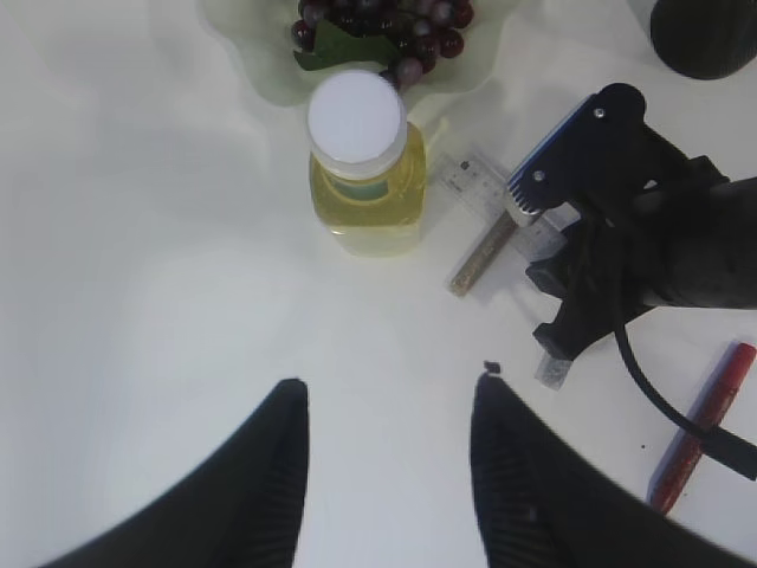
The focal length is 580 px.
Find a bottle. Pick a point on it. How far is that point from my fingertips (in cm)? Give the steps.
Where the fingertips would meet: pixel (390, 417), depth ≈ 12.0 cm
Bottle: pixel (369, 153), depth ≈ 22.6 cm
Ahead = object depth - fingertip depth = 22.6 - 12.0 = 10.6 cm
Right of the fingertips ≈ -0.6 cm
Down from the fingertips ≈ -7.5 cm
Total distance = sqrt(ahead^2 + right^2 + down^2) = sqrt(10.6^2 + (-0.6)^2 + (-7.5)^2) = 13.0 cm
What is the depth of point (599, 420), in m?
0.405
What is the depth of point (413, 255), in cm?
42.3
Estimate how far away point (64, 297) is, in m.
0.431
